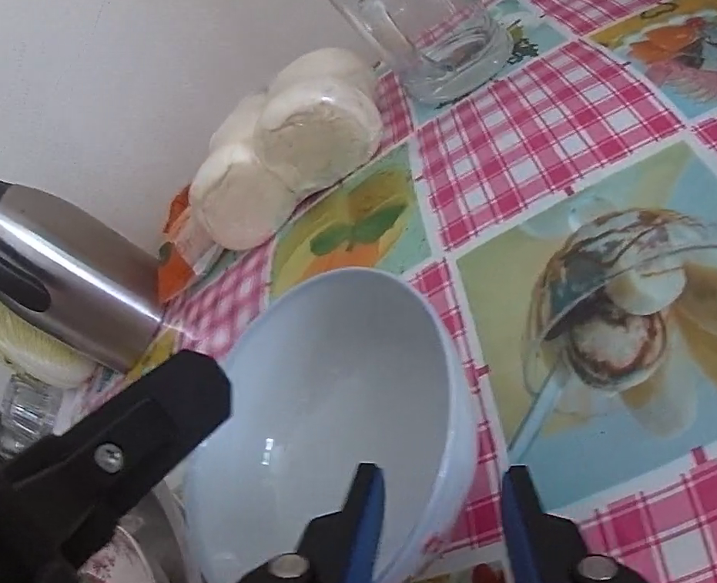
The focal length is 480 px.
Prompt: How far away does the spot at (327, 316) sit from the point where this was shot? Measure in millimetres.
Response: 173 millimetres

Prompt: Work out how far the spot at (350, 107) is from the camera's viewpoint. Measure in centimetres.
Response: 28.1 centimetres

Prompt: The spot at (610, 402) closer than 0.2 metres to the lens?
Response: yep

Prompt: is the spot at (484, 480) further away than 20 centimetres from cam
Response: nope

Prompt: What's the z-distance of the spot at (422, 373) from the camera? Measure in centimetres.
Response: 14.5 centimetres

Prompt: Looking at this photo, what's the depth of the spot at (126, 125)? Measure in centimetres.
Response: 49.0 centimetres

